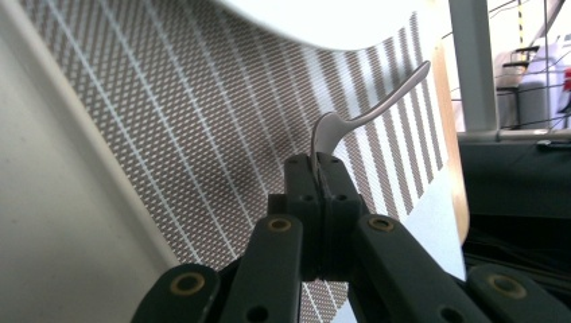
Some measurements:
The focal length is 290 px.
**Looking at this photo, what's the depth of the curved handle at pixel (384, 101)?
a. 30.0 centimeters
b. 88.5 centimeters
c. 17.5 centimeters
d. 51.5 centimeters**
c

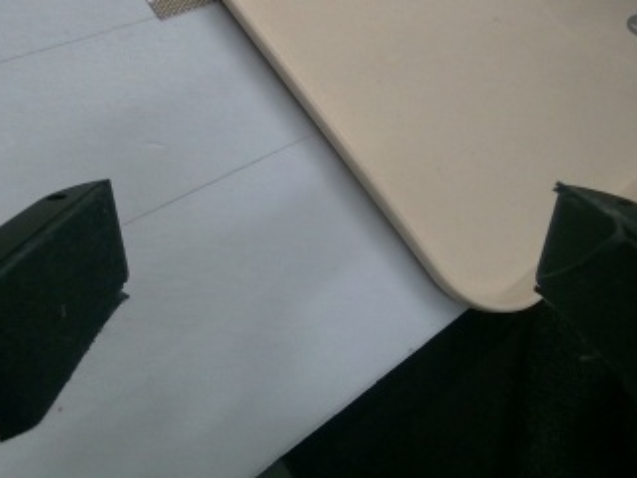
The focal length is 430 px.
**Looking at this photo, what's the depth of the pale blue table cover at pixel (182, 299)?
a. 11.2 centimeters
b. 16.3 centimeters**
b

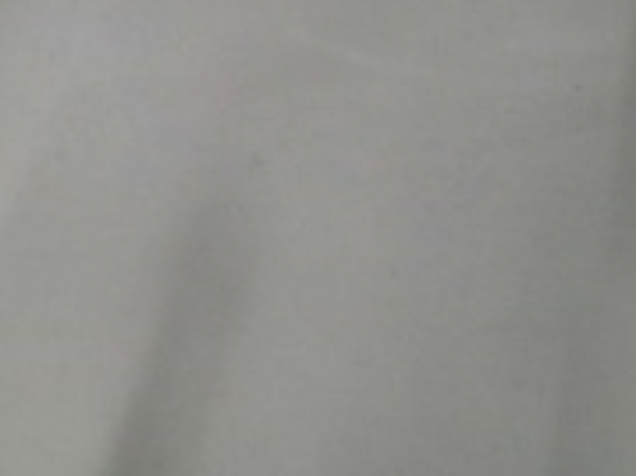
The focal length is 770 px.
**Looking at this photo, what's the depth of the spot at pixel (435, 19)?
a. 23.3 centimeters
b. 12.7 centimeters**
a

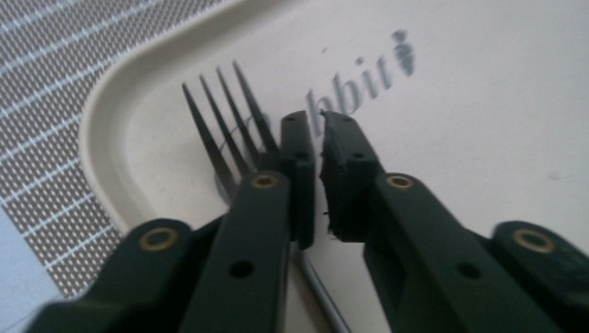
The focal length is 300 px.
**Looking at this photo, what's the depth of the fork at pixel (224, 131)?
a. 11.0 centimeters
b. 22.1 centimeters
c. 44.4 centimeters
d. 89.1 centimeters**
a

